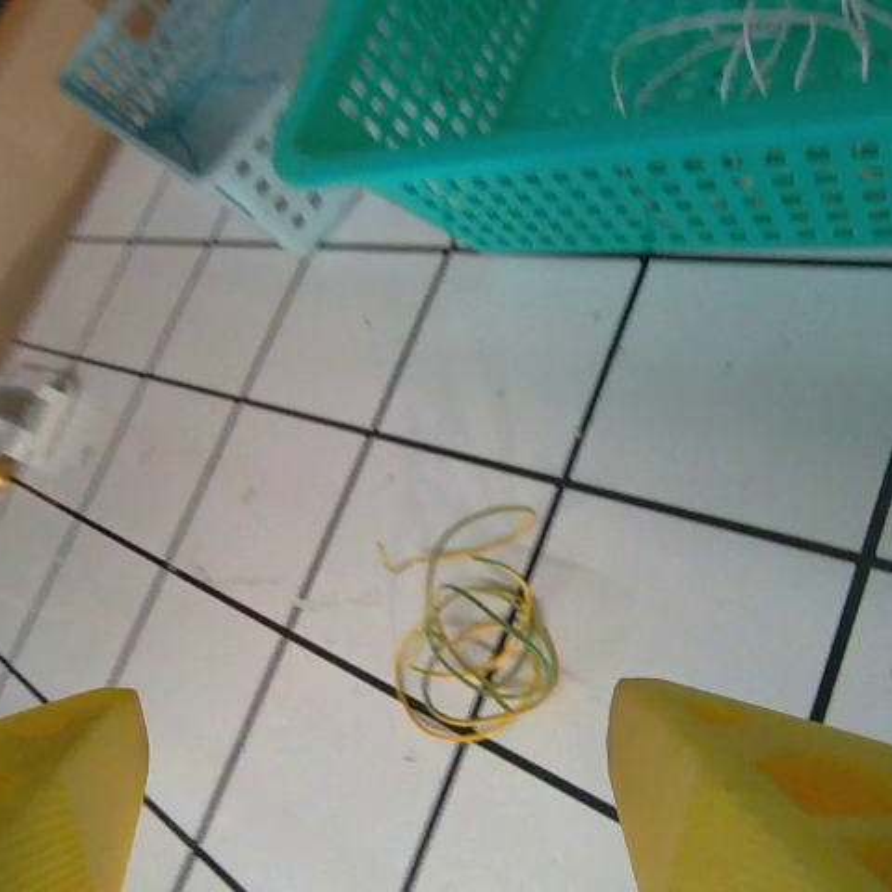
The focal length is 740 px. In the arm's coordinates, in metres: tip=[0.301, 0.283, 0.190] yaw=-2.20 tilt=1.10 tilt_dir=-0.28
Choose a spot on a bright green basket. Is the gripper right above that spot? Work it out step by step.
Bright green basket: at (471, 110)
Where the gripper would land: (701, 809)
Offset right in the picture ~ -0.022 m
Offset up in the picture ~ 0.294 m
Picture right, in the arm's axes = (cos(yaw), sin(yaw)) = (cos(-2.20), sin(-2.20)) = (-0.589, -0.808)
Picture up, in the arm's axes = (-sin(yaw), cos(yaw)) = (0.808, -0.589)
Move = offset right * picture right + offset up * picture up = -0.022 * (-0.589, -0.808) + 0.294 * (0.808, -0.589) = (0.251, -0.155) m
Target = tip + move = (0.301, 0.283) + (0.251, -0.155) = (0.552, 0.128) m
Distance to move = sqrt(0.251**2 + (-0.155)**2) = 0.295 m
Lined up (within 0.02 m)? 0.295 >= 0.02, so no
